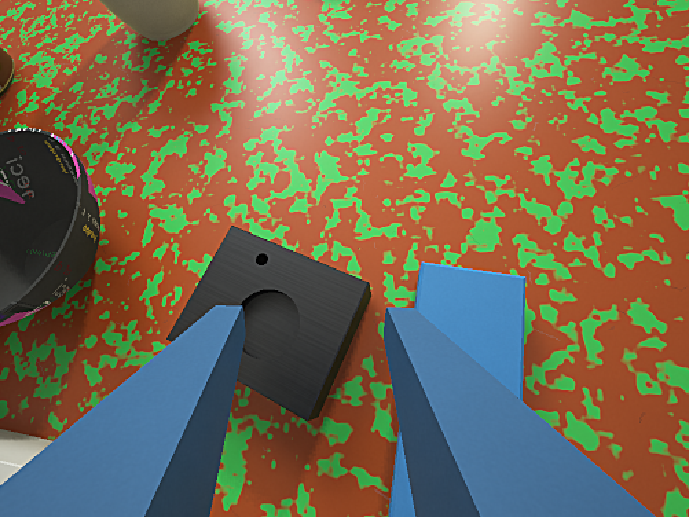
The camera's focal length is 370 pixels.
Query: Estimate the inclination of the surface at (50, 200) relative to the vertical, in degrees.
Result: 41
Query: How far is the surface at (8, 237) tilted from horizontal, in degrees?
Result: 49
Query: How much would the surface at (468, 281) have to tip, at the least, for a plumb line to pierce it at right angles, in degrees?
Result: 0
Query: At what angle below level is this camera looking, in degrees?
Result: 71
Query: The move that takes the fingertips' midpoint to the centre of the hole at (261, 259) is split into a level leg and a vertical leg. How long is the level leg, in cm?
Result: 4
